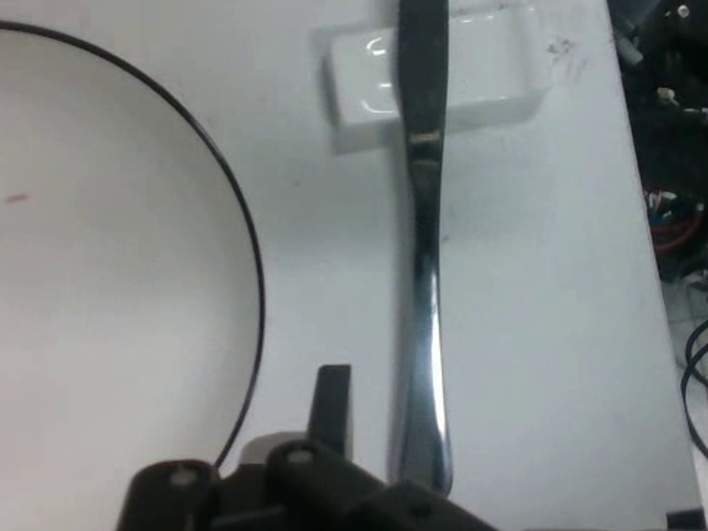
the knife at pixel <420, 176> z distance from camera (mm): 288
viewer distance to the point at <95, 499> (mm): 299
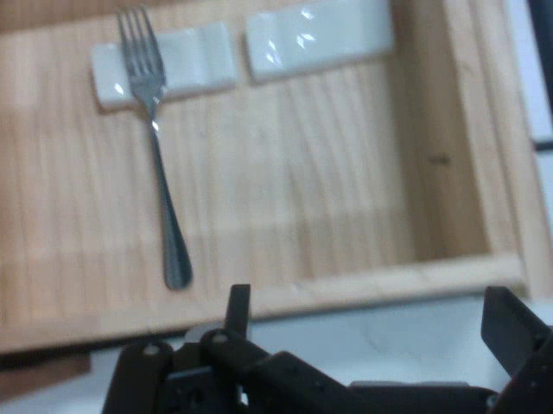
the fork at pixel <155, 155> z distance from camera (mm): 399
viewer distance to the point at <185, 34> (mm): 396
